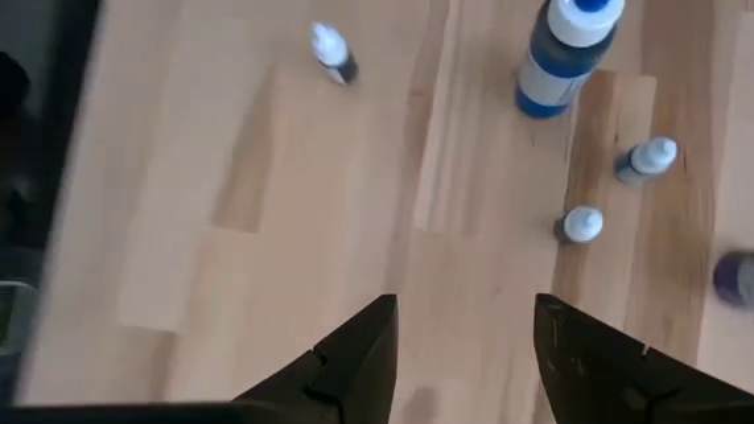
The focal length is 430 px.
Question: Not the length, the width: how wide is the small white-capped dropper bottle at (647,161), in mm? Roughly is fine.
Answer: 18

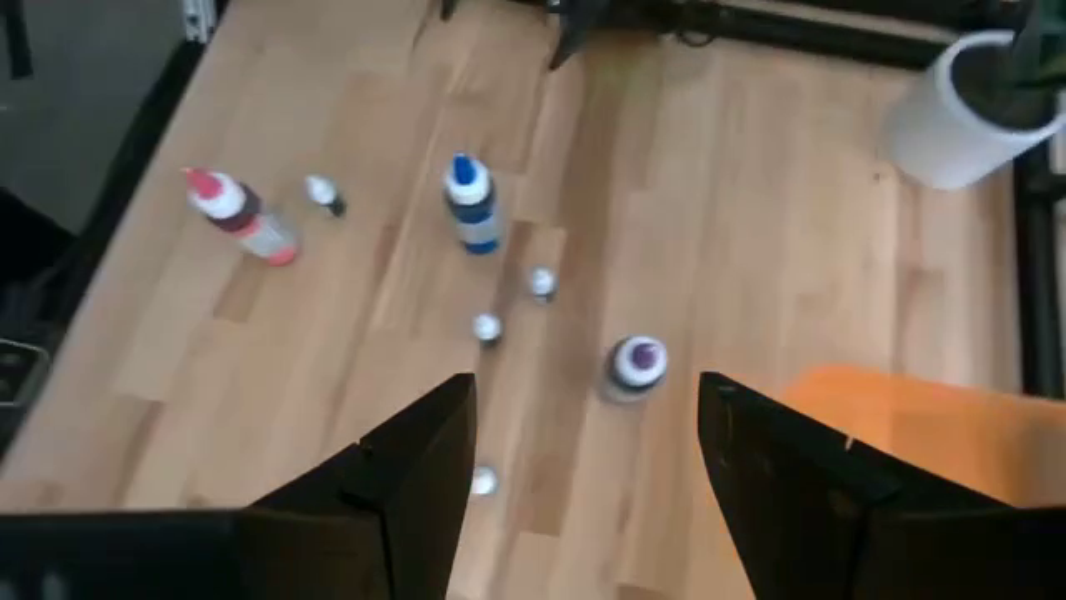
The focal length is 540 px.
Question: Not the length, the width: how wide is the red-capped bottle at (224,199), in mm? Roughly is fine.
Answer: 30

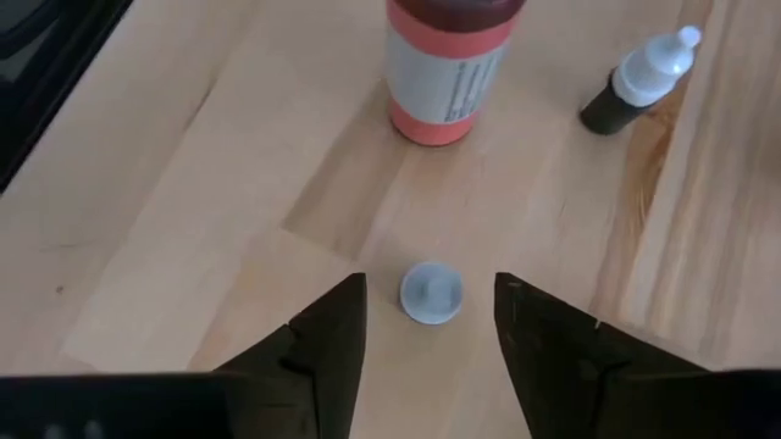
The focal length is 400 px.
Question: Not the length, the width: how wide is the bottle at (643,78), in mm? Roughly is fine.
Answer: 17

